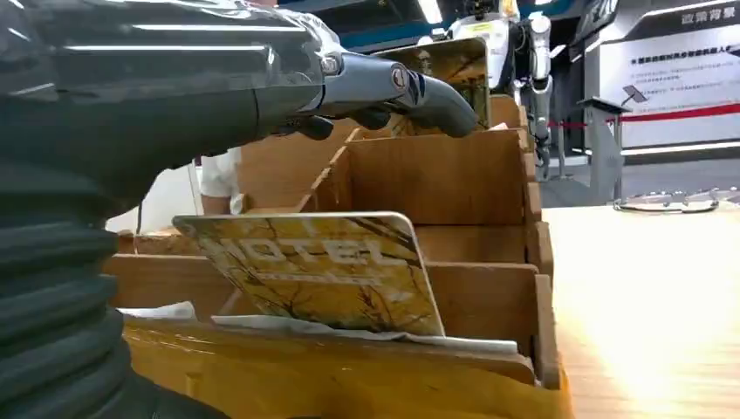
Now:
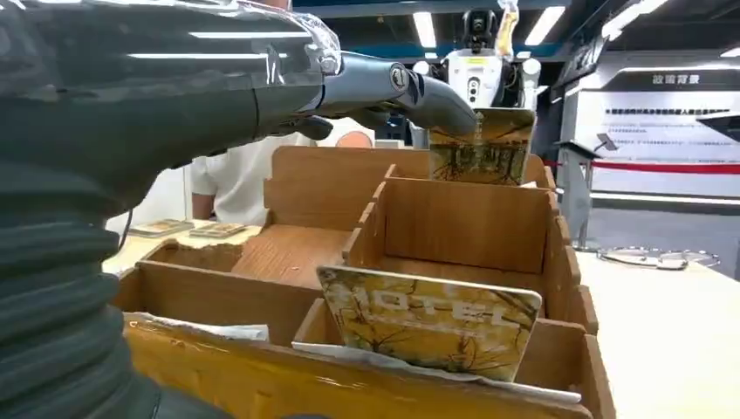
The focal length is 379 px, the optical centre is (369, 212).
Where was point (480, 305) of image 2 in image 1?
[350, 241]
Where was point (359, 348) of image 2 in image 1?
[278, 316]
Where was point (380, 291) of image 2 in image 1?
[246, 240]
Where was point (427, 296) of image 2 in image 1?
[292, 238]
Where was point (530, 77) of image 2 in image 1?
[539, 35]
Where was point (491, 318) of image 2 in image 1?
[371, 256]
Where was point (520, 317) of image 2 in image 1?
[400, 250]
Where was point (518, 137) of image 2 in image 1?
[472, 74]
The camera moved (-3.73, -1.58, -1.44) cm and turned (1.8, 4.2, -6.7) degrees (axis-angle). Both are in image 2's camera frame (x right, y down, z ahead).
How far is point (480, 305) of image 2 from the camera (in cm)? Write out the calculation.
Same point in image 1: (350, 241)
Lens distortion: small
Corrected for the turn = (350, 241) rotated by (-1.8, -4.2, 6.7) degrees = (318, 249)
Shift in x = 318 - 480 = -162 px
Pixels from centre = 318 - 369 = -51 px
Depth = (focal length · move right - pixels from centre · move ahead) / shift = (379 · (-3.73) - (-51) · (-1.44)) / (-162) = (-1413.67 - 73.44) / (-162) = -1487.11 / (-162) = 9.2 cm
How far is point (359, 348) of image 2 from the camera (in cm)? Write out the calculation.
Same point in image 1: (278, 316)
Lens distortion: small
Corrected for the turn = (278, 316) rotated by (-1.8, -4.2, 6.7) degrees = (234, 318)
Shift in x = 234 - 359 = -125 px
Pixels from centre = 234 - 369 = -135 px
Depth = (focal length · move right - pixels from centre · move ahead) / shift = (379 · (-3.73) - (-135) · (-1.44)) / (-125) = (-1413.67 - 194.4) / (-125) = -1608.07 / (-125) = 12.9 cm
